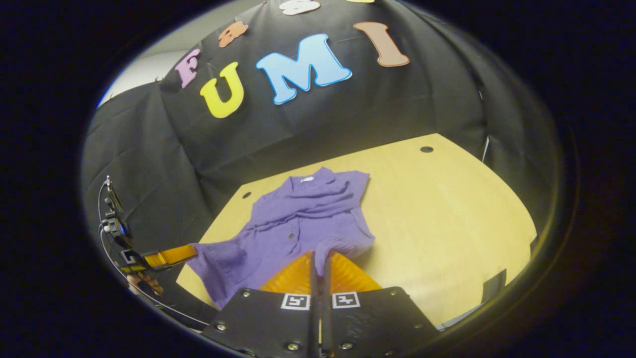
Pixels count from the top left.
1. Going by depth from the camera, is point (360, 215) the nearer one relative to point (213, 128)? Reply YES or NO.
YES
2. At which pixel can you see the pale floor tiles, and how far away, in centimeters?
No pale floor tiles in view
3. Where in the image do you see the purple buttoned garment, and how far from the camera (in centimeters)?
(298, 223), 40 centimeters
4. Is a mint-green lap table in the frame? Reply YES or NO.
NO
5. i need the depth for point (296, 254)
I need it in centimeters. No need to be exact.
32
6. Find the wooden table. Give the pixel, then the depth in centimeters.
(447, 209), 27 centimeters
